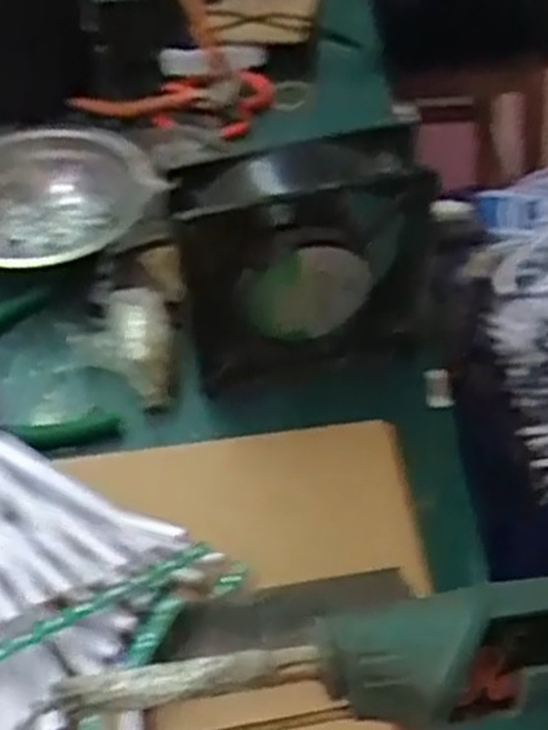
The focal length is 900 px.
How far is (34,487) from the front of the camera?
0.375 metres

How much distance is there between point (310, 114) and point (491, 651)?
48.1 cm

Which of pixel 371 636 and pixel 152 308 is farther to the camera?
pixel 152 308

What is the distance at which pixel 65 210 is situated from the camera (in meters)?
0.600

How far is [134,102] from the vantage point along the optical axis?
671 millimetres

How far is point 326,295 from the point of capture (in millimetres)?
448

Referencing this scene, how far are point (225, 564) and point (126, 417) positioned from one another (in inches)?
4.49

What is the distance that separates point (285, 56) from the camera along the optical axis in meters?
0.683

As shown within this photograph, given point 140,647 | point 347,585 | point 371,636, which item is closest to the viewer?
point 371,636

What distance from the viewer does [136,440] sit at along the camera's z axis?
47.2 cm

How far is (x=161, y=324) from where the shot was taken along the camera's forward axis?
1.631 ft

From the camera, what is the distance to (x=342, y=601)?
376 millimetres

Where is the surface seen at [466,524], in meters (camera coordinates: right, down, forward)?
(0.091, 0.076, 0.424)

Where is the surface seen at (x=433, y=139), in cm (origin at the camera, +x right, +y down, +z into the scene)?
(28.1, -39.4, 167.9)

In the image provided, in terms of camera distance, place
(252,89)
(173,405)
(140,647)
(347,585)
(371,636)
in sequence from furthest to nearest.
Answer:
1. (252,89)
2. (173,405)
3. (347,585)
4. (140,647)
5. (371,636)

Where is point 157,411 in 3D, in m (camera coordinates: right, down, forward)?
(-0.062, 0.025, 0.475)

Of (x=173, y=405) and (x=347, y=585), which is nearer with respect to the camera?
(x=347, y=585)

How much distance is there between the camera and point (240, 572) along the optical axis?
38.7cm

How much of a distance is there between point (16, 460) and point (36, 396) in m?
0.117

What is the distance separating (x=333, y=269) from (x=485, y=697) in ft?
0.716

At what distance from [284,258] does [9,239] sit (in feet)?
0.769

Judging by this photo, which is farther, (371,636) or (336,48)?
(336,48)

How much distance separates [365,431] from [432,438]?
0.115 feet
